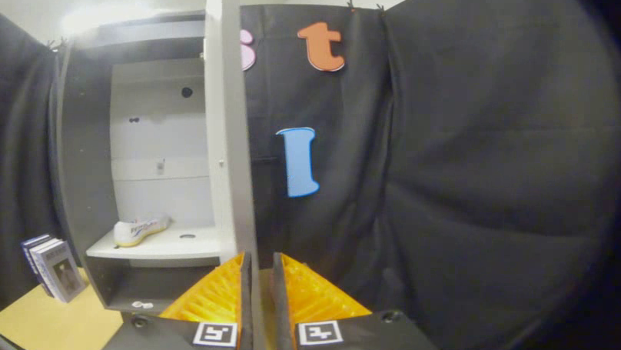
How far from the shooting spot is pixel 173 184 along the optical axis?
0.70 m

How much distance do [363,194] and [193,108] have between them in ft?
2.44

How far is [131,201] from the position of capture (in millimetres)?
644

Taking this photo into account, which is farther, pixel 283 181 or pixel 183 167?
pixel 283 181

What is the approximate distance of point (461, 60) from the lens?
2.108ft

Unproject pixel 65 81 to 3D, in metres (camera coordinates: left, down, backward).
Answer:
(0.514, -0.221, -0.306)

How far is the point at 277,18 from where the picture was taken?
2.879 feet

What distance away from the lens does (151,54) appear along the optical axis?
53.9cm

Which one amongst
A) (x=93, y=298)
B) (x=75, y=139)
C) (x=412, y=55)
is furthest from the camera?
(x=412, y=55)

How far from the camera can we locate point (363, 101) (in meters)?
0.95

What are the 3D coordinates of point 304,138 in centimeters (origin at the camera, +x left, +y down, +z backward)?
(2.0, -15.9, -94.2)

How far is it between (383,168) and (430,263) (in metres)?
0.48

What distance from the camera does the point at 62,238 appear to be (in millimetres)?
685

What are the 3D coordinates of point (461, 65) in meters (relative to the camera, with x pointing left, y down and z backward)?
(-0.525, -0.389, -0.649)

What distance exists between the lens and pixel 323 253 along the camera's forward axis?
1.03 meters

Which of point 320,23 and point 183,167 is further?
point 320,23

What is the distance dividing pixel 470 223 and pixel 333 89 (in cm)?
75.5

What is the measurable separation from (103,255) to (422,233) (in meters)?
0.99

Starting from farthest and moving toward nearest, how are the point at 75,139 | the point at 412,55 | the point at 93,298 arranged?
the point at 412,55 > the point at 93,298 > the point at 75,139

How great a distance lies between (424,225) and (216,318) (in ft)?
3.01

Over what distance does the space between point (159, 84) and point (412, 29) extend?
3.246 ft

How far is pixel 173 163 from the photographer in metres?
0.69

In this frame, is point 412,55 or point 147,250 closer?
point 147,250
